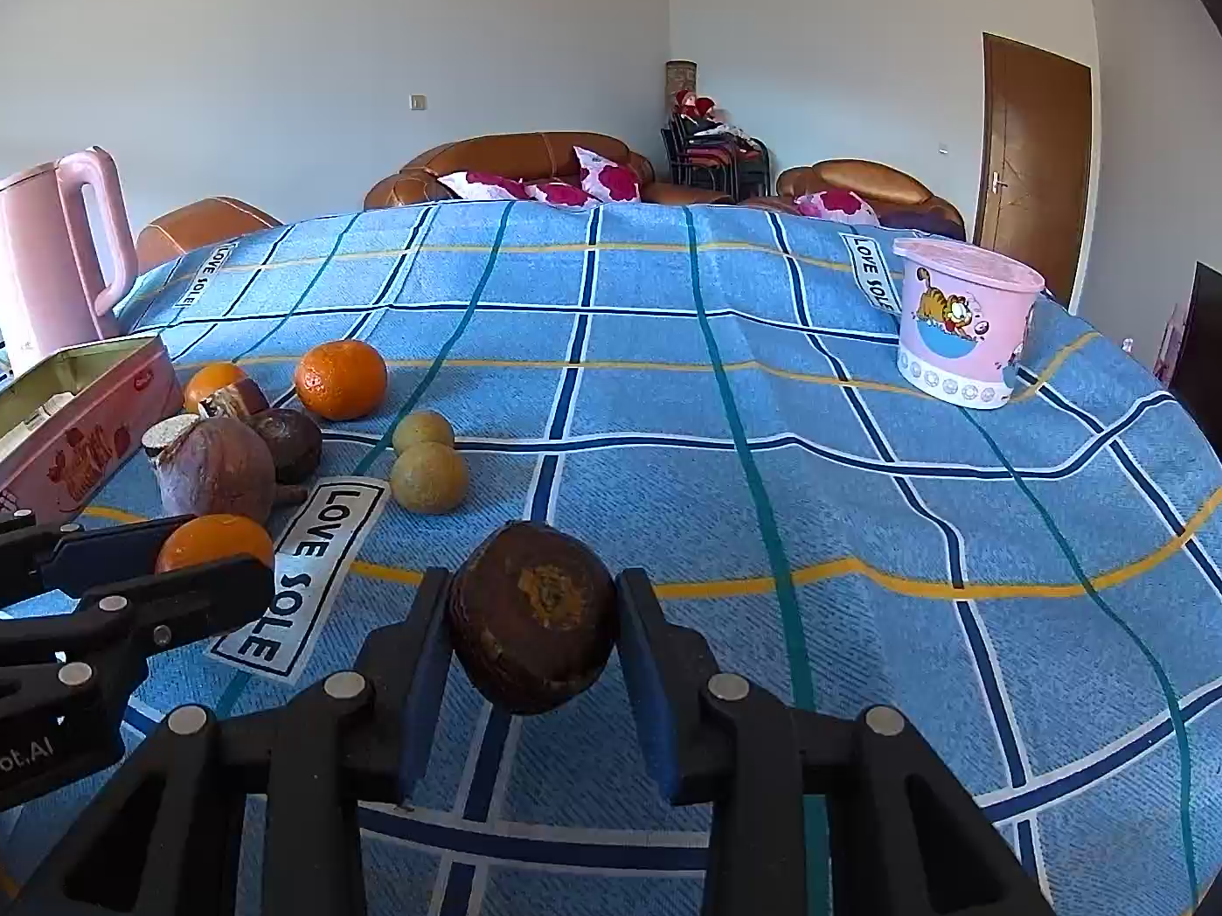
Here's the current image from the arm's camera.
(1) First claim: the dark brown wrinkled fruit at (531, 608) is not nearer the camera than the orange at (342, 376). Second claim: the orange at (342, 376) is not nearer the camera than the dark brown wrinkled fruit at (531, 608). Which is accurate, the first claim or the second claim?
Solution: the second claim
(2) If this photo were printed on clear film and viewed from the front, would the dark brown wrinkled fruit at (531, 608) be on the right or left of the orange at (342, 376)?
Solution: right
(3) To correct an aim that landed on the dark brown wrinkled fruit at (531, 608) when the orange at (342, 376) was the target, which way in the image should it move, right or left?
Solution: left
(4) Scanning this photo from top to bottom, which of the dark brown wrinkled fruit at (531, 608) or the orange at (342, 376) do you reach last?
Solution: the dark brown wrinkled fruit
